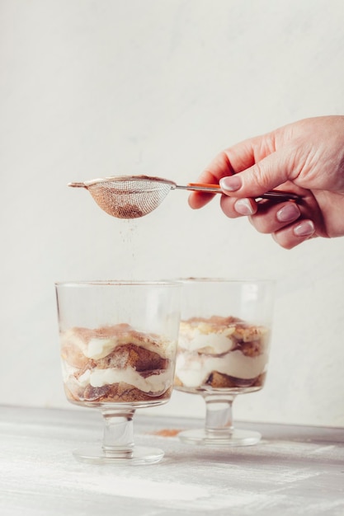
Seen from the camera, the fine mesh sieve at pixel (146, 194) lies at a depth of 85.2 cm.
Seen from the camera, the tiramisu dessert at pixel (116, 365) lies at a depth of 76.5 cm.
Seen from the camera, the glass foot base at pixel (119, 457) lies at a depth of 78.6 cm.
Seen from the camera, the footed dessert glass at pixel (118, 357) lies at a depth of 76.5 cm.
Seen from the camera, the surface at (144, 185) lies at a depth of 84.0 cm.
